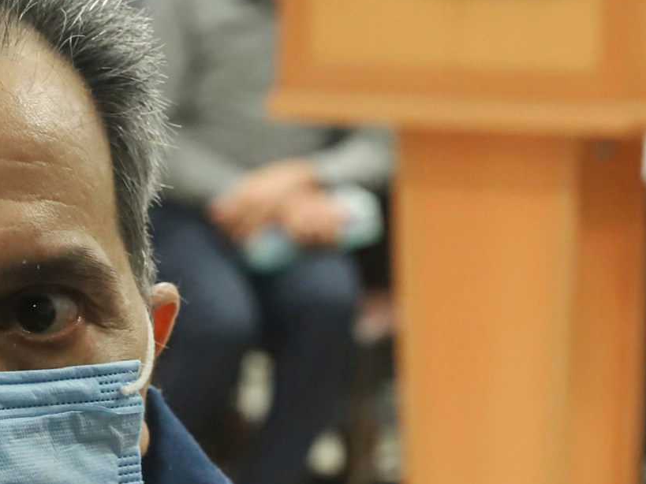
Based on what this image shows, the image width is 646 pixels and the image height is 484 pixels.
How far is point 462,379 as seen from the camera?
10.4 feet

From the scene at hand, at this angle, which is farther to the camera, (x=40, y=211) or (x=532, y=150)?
(x=532, y=150)

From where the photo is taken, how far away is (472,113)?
307 centimetres

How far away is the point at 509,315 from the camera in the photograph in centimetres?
312

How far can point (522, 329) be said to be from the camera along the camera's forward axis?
10.2 ft

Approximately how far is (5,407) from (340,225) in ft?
11.5

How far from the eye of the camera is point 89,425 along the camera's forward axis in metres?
1.11

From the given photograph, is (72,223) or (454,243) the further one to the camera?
(454,243)

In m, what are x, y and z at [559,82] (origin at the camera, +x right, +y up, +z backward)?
(0.32, 0.22, -3.02)

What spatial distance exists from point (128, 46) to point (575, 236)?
6.53 ft

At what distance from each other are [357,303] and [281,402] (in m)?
0.27

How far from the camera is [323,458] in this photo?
19.6ft

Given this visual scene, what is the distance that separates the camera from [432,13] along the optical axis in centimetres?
313

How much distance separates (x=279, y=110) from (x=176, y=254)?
4.21 feet

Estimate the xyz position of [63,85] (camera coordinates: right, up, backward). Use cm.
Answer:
(-13, 8, -114)

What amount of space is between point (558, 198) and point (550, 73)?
181mm

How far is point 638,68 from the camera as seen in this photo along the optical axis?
3032 mm

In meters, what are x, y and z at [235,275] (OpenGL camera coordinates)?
(-0.18, -0.07, -4.51)

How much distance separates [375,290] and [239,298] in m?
0.84

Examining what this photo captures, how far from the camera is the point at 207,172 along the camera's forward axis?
181 inches
